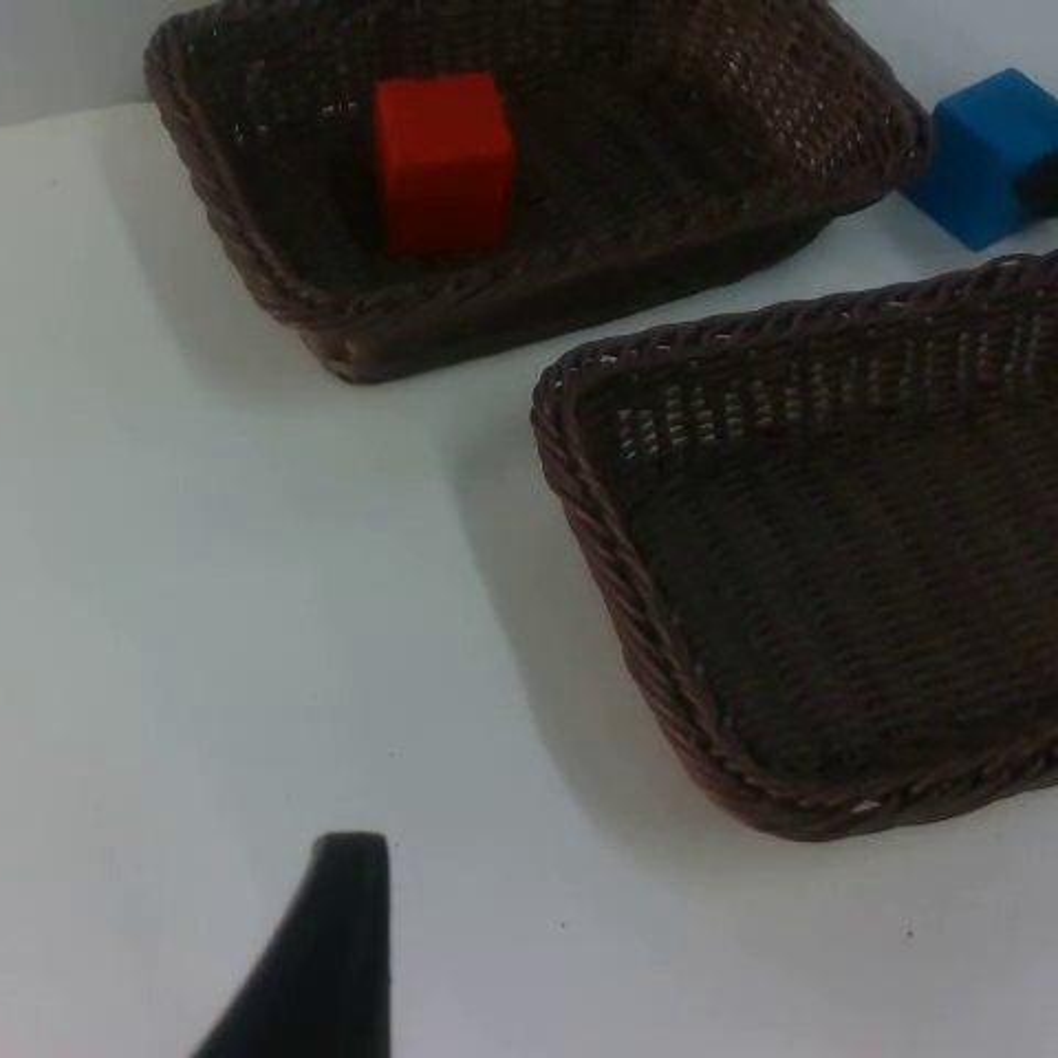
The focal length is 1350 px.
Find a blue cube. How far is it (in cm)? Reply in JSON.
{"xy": [986, 186], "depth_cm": 58.7}
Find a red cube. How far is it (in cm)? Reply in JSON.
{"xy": [444, 131], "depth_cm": 53.6}
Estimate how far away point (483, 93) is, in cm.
54.9
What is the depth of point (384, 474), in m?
0.530
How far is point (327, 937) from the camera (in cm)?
9.3
